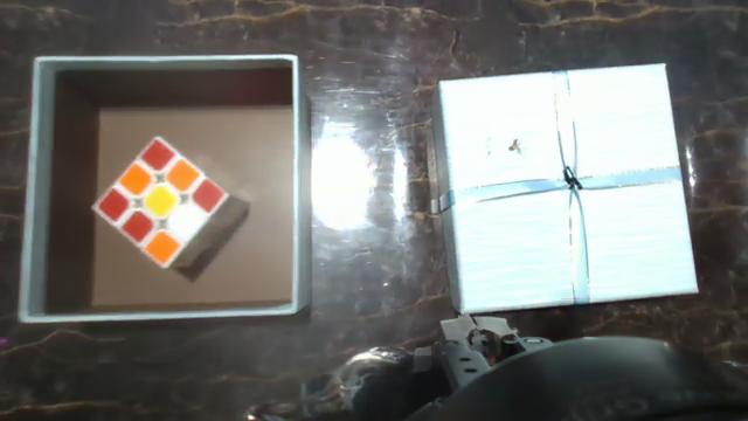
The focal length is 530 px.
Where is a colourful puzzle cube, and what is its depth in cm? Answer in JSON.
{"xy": [163, 201], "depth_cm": 30.3}
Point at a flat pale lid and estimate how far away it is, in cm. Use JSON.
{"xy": [561, 186], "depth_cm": 33.8}
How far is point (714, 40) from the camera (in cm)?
38.6
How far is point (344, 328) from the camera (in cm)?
35.7
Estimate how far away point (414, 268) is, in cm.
36.3
